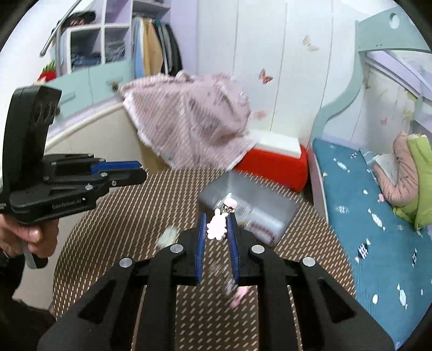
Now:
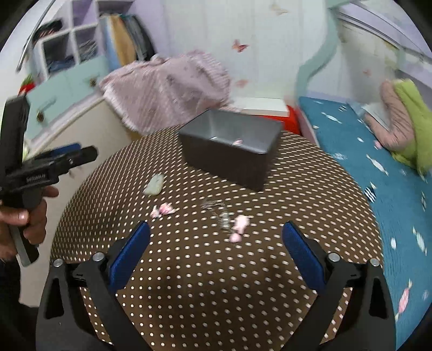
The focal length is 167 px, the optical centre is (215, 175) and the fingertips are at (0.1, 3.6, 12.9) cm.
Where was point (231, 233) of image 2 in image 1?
[231, 300]
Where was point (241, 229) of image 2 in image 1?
[240, 297]
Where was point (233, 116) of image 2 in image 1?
[254, 183]
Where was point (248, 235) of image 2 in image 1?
[244, 303]
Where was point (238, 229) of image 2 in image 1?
[238, 297]
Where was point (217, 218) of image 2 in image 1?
[221, 284]
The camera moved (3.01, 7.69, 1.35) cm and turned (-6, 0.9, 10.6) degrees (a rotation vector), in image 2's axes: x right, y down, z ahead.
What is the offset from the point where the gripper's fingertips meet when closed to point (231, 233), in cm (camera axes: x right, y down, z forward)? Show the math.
Same point in image 1: (231, 300)
Lens distortion: too large to triangulate
Depth: about 19.0 cm
Right of the camera: about 1.9 cm
Down from the camera: about 6.9 cm
From the fingertips = (right, down, depth) - fingertips = (1.9, 6.9, 19.0) - (0.1, 3.6, 12.9) = (1.8, 3.3, 6.1) cm
Between the fingers? no
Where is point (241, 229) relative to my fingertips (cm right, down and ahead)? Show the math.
Same point in image 1: (240, 297)
Lens distortion: too large to triangulate
Depth: about 18.6 cm
Right of the camera: about 3.0 cm
Down from the camera: about 6.2 cm
From the fingertips = (right, down, depth) - fingertips = (3.0, 6.2, 18.6) - (0.1, 3.6, 12.9) = (2.9, 2.6, 5.7) cm
Between the fingers? no
